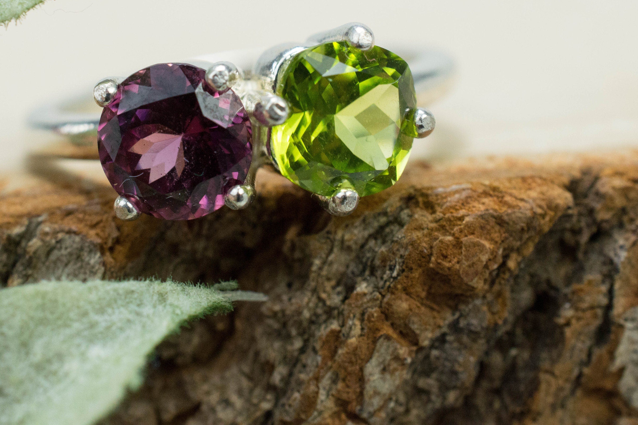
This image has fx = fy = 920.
direct distance the silver ring seen at 275,118–the green gemstone seen at 346,120: 3 mm.
